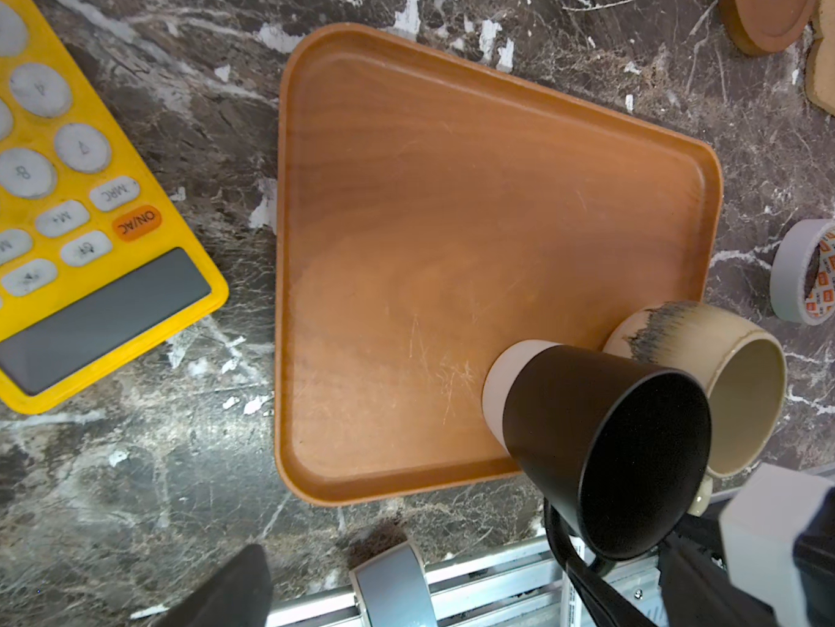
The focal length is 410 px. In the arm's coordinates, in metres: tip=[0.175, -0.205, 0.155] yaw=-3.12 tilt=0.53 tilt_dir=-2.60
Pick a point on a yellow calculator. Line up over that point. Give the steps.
Yellow calculator: at (18, 177)
Spot straight below the gripper: (335, 380)
Offset right in the picture: about -0.105 m
Offset up in the picture: about 0.089 m
Picture right, in the arm's axes = (cos(yaw), sin(yaw)) = (cos(-3.12), sin(-3.12)) = (-1.000, -0.022)
Picture up, in the arm's axes = (-sin(yaw), cos(yaw)) = (0.022, -1.000)
Move = offset right * picture right + offset up * picture up = -0.105 * (-1.000, -0.022) + 0.089 * (0.022, -1.000) = (0.107, -0.087) m
New position = tip + move = (0.175, -0.205) + (0.107, -0.087) = (0.282, -0.292) m
Distance to move = sqrt(0.107^2 + (-0.087)^2) = 0.138 m
Lined up before the move (within 0.02 m)? 0.138 >= 0.02, so no
